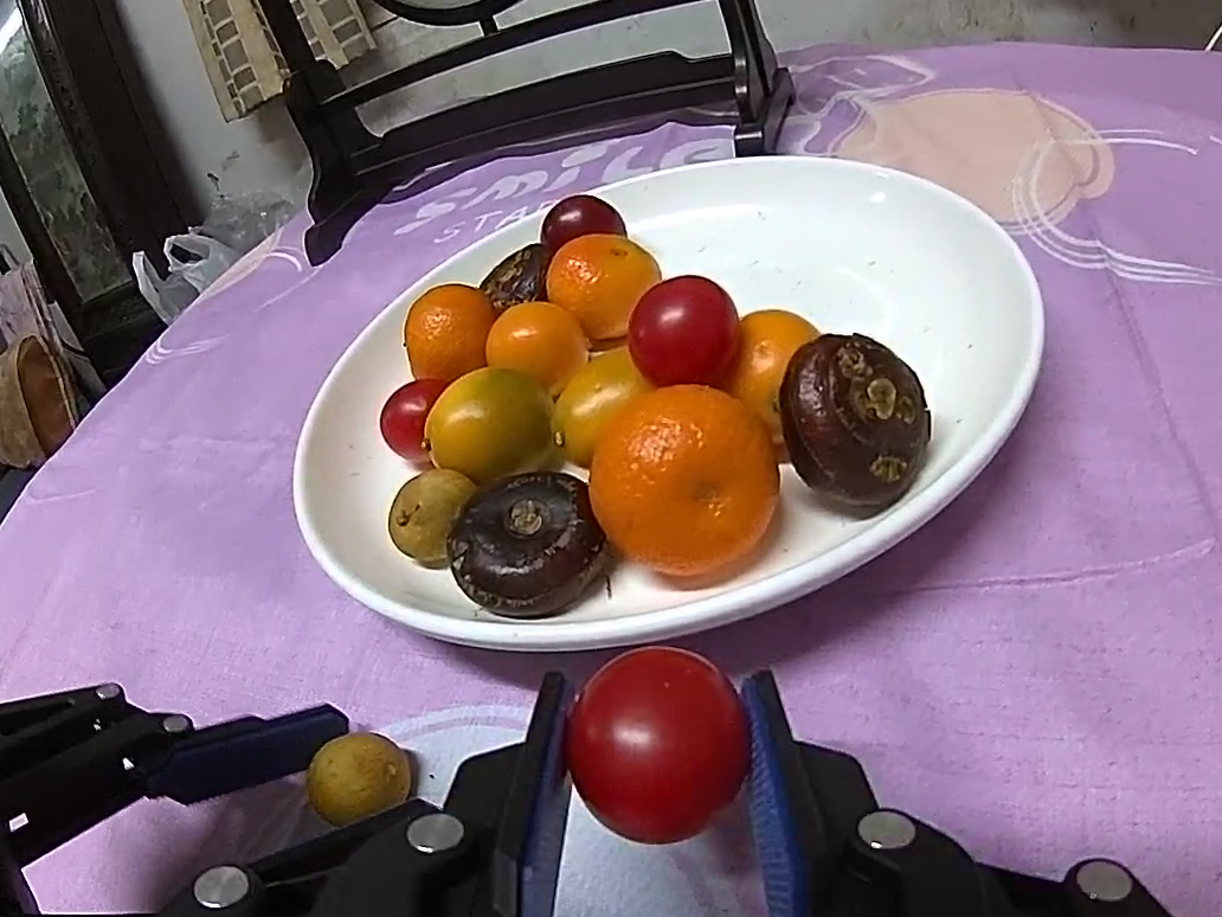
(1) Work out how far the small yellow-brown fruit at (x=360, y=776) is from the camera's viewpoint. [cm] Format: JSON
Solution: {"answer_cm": 15.8}
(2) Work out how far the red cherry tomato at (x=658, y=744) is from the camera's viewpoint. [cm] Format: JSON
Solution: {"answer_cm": 10.3}
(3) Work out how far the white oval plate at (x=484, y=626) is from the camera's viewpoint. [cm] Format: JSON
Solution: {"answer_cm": 15.6}
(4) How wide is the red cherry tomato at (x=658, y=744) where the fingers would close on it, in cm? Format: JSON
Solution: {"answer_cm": 3.0}
